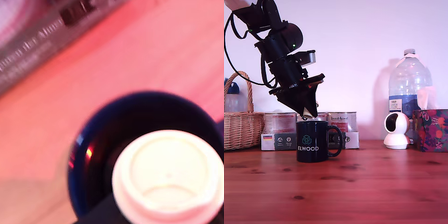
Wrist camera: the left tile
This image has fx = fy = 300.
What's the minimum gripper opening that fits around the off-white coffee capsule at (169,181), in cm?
3.4 centimeters
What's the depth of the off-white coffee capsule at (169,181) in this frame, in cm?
9.4 centimeters
